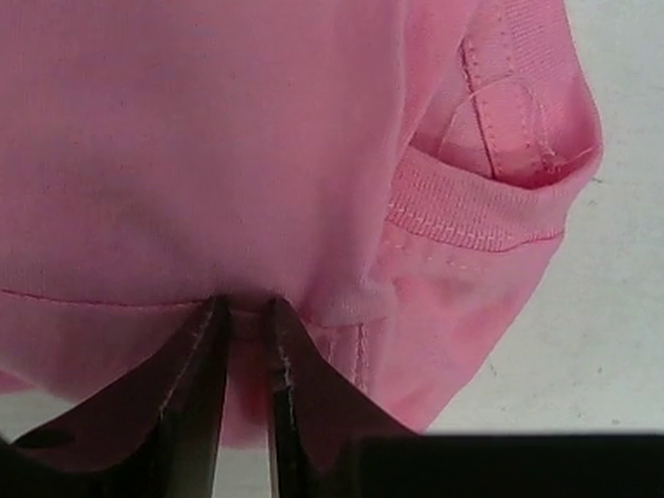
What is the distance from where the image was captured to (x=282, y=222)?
14.2 cm

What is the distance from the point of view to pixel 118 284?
141mm

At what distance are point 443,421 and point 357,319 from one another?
0.152ft

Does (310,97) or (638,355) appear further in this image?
(638,355)

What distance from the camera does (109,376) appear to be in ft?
0.479

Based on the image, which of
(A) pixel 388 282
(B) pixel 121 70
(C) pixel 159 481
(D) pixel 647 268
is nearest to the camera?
(C) pixel 159 481

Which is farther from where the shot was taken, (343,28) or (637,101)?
(637,101)

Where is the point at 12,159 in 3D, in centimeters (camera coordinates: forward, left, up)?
(12.8, 6.3, 1.8)

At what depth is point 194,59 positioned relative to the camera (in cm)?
12.8

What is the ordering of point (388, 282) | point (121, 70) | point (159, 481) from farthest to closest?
1. point (388, 282)
2. point (121, 70)
3. point (159, 481)

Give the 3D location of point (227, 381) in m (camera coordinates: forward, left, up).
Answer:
(0.150, 0.023, -0.029)

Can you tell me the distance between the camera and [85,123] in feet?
0.422

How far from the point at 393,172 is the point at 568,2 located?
0.051 m

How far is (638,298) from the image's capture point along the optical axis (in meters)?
0.175

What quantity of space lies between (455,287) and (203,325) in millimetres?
55

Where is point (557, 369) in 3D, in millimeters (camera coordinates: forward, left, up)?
(178, -57, -31)

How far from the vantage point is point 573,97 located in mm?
145

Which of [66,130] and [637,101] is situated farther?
[637,101]

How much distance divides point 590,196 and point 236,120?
85mm

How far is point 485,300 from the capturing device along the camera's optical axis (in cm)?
14.9

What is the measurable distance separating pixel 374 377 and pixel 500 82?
0.224 feet

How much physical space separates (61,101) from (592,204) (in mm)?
120

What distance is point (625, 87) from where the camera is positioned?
15.4cm
